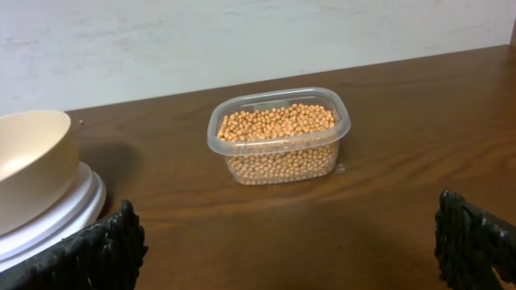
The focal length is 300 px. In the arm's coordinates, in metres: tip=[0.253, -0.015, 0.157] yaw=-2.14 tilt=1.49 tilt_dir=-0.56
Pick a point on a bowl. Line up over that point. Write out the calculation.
Bowl: at (32, 145)
Where the gripper would land: below the image
Offset right in the image ~ -0.322 m
Offset up in the image ~ 0.236 m
Image right, in the arm's axes = (cos(yaw), sin(yaw)) = (cos(-2.14), sin(-2.14)) = (-0.539, -0.842)
Image up, in the arm's axes = (-sin(yaw), cos(yaw)) = (0.842, -0.539)
Move = offset right * image right + offset up * image up = -0.322 * (-0.539, -0.842) + 0.236 * (0.842, -0.539) = (0.372, 0.144) m
Target = tip + move = (0.253, -0.015) + (0.372, 0.144) = (0.625, 0.129) m
Distance to move = sqrt(0.372**2 + 0.144**2) = 0.399 m
Lined up before moving (within 0.02 m)? 0.399 >= 0.02, so no
